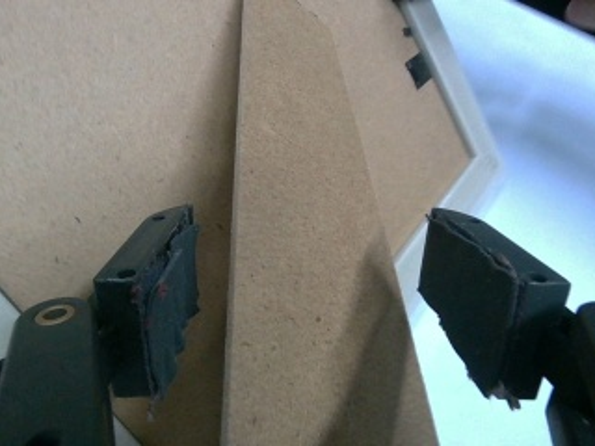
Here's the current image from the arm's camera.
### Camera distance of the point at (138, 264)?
Roughly 7.1 centimeters from the viewpoint.

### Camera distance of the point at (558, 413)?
Roughly 6.6 centimeters from the viewpoint.

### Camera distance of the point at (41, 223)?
Roughly 10.2 centimeters from the viewpoint.

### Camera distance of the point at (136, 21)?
Roughly 13.9 centimeters from the viewpoint.

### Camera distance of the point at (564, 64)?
Roughly 39.0 centimeters from the viewpoint.

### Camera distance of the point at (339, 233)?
Roughly 9.8 centimeters from the viewpoint.

